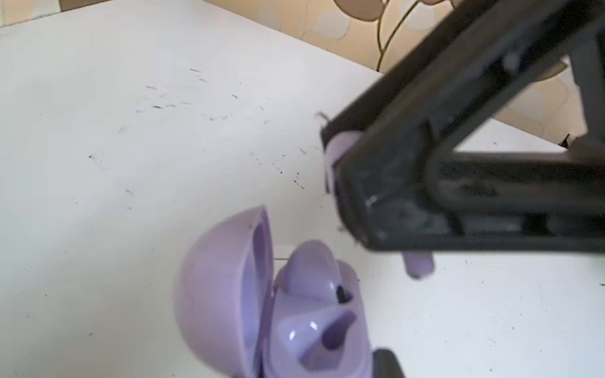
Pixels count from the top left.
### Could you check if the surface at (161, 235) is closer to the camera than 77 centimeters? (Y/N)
Y

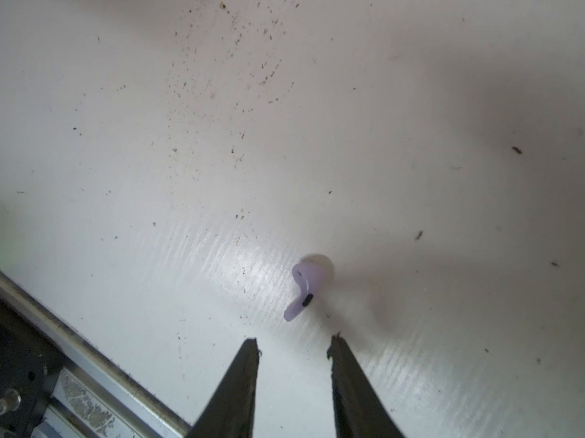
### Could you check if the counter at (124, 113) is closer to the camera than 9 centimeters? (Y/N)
N

